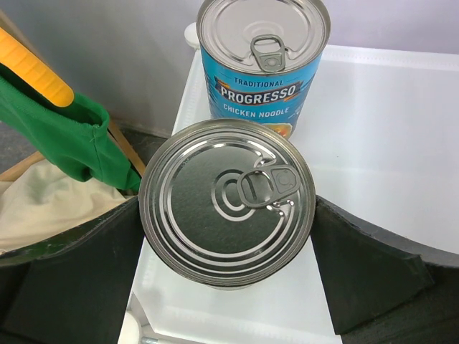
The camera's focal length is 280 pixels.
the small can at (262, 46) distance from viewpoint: 17.7 centimetres
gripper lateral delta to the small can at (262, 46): Right: 2.3 centimetres
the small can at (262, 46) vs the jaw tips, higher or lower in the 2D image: Higher
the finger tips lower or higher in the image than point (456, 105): Lower
